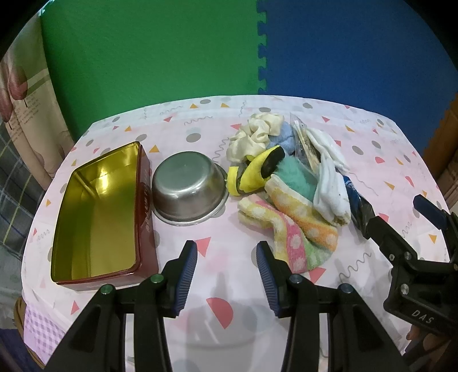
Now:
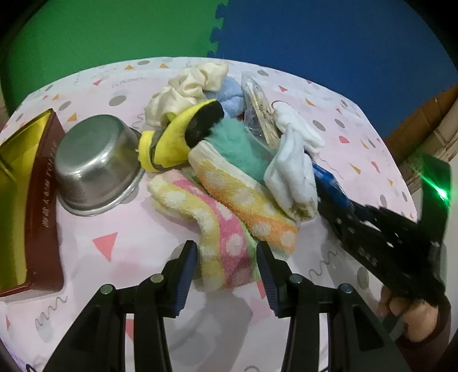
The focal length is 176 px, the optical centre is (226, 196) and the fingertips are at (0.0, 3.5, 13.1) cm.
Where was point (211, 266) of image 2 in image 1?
[281, 256]
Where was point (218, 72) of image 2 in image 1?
[277, 122]
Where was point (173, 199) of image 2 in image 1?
[257, 212]
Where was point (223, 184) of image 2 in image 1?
[287, 202]
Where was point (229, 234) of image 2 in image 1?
[292, 235]
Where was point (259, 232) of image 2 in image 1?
[311, 235]
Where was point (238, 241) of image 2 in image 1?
[298, 239]
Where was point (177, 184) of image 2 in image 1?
[258, 203]
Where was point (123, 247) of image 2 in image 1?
[215, 247]
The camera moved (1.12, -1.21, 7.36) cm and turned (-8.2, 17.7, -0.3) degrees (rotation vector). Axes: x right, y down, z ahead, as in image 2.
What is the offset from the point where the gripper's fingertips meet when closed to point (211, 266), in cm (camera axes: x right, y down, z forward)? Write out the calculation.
Match in image 1: (281, 256)
Lens distortion: small
With the camera's turn undone = (281, 256) rotated by (8.2, -17.7, 0.3) degrees = (224, 227)
Disparity in y = 227 - 266 = -39 px
Pixels from centre = 227 - 196 = 31 px
Depth = (focal length * move down - pixels from centre * move ahead) / disparity = (176 * (-1.21) - 31 * 7.36) / (-39) = (-212.96 - 228.16) / (-39) = -441.12 / (-39) = 11.3 cm
Right of the camera: about -1.0 cm
Down from the camera: about 4.8 cm
From the fingertips = (right, down, depth) - fingertips = (-1.0, 4.8, 11.3) - (0.0, 3.5, 13.1) = (-1.0, 1.3, -1.8) cm
Between the fingers? yes
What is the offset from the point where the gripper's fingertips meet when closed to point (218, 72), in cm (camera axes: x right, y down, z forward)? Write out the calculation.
Match in image 1: (277, 122)
Lens distortion: too large to triangulate
Estimated depth: about 14.6 cm
Right of the camera: about -0.8 cm
Down from the camera: about -12.6 cm
From the fingertips = (right, down, depth) - fingertips = (-0.8, -12.6, 14.6) - (0.0, 3.5, 13.1) = (-0.8, -16.1, 1.5) cm
Between the fingers? no
